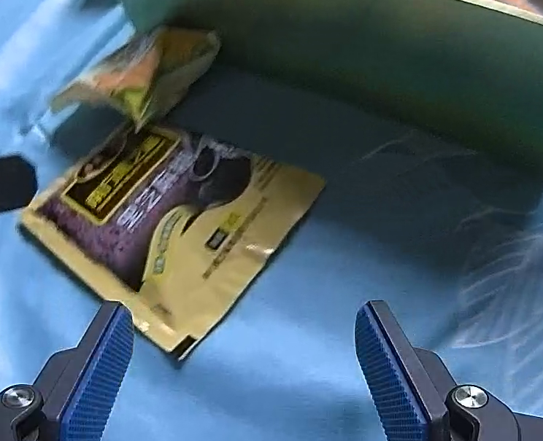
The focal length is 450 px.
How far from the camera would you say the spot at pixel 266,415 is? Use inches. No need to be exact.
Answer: 5
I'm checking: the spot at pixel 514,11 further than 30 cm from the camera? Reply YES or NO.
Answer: NO
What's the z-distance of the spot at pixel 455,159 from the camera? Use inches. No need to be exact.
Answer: 7
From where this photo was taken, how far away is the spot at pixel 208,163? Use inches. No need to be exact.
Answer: 8
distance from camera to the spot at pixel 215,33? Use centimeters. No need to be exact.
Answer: 23
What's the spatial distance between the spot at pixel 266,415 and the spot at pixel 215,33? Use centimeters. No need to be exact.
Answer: 19
